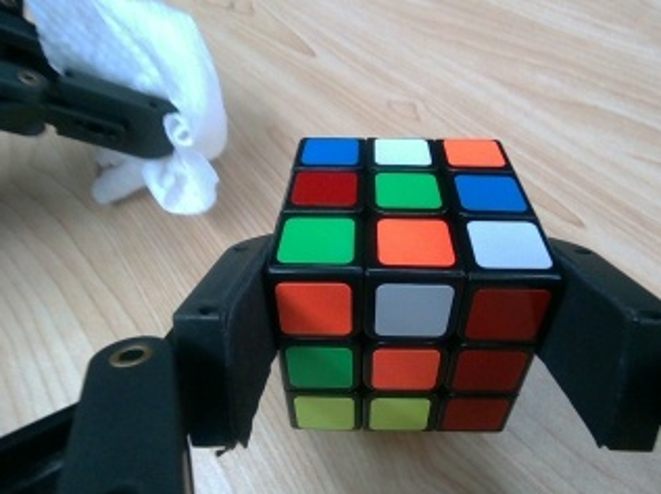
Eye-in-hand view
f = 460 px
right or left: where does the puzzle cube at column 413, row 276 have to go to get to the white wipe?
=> left
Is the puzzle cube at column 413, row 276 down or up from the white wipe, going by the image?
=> down
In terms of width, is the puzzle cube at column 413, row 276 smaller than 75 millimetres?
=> yes
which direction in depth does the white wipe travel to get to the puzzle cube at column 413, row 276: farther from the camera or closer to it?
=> closer
